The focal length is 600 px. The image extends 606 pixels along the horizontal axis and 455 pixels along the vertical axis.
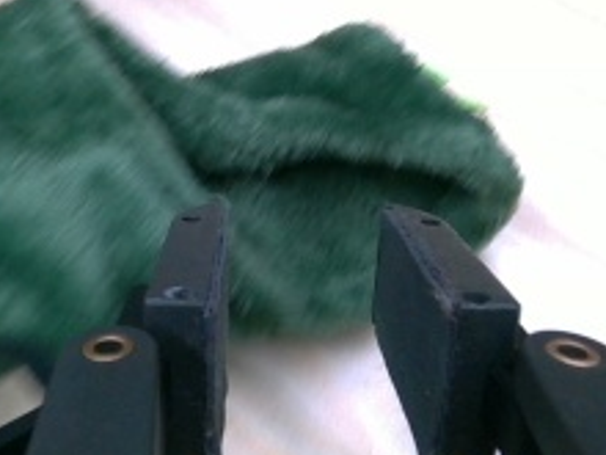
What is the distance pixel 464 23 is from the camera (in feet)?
0.70

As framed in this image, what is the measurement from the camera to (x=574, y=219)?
18.3 centimetres

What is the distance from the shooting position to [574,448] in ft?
0.18

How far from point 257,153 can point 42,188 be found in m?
0.05

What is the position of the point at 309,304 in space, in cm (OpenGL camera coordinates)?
(0.1, -1.9, -15.2)

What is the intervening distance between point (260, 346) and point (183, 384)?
99 millimetres

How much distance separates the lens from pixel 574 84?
20.4 cm

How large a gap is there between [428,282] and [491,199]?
0.08 m

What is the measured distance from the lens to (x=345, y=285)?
153mm

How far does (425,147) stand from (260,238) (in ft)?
0.15

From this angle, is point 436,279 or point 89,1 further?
point 89,1

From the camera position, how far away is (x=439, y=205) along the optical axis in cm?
15.4

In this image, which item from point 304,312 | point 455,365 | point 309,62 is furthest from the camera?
point 309,62

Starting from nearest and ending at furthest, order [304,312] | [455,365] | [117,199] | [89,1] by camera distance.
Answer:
[455,365] → [117,199] → [304,312] → [89,1]

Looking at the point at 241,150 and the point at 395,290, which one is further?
the point at 241,150

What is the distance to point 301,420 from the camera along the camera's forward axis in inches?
6.22

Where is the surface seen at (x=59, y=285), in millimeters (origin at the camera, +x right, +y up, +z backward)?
(-48, -11, -115)

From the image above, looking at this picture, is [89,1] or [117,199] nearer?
[117,199]

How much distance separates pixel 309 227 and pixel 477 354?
0.09 meters

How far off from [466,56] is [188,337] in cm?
17.3

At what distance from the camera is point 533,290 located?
17.3cm

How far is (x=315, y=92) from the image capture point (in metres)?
0.17

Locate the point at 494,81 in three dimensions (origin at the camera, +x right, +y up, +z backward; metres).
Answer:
(0.063, 0.049, -0.204)
